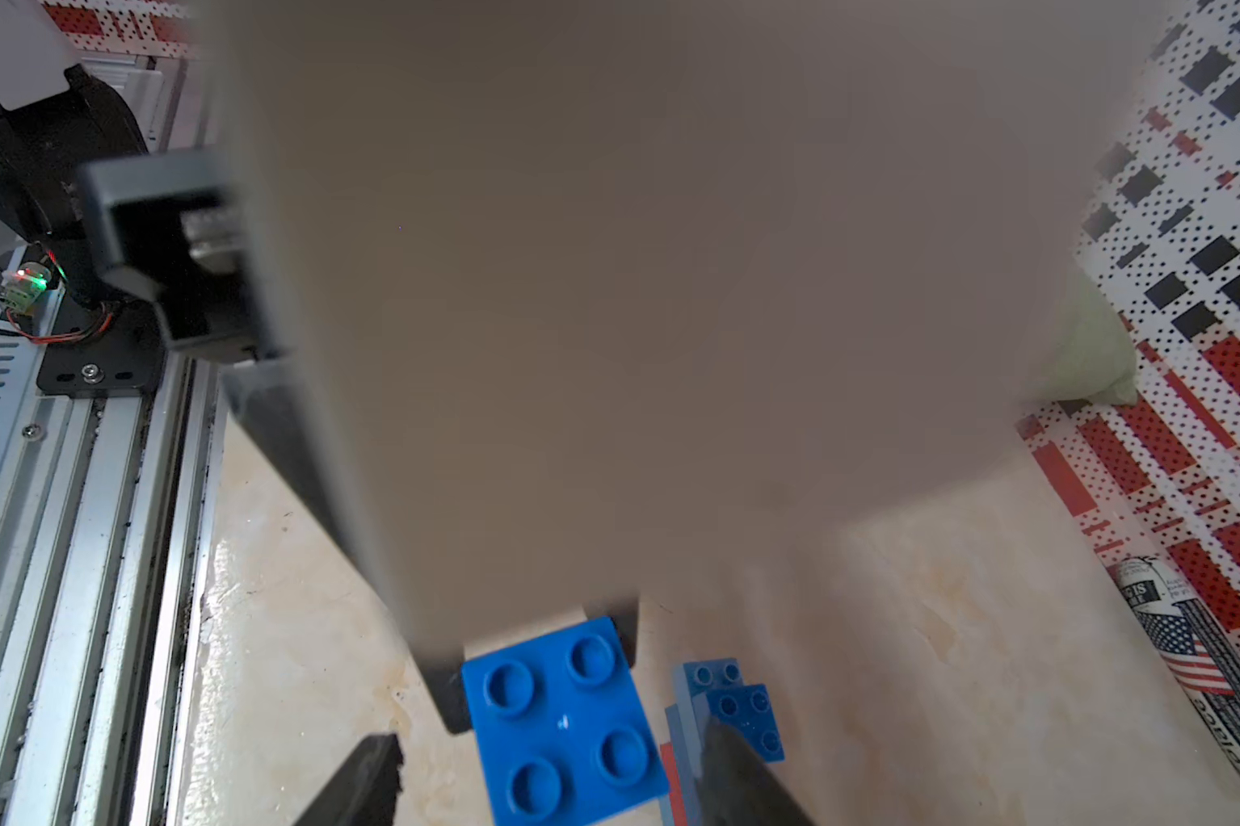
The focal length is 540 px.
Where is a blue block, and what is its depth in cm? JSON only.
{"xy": [566, 747], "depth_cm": 10.3}
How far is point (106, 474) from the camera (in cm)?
36.1
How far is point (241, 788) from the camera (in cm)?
29.4
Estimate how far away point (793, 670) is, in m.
0.379
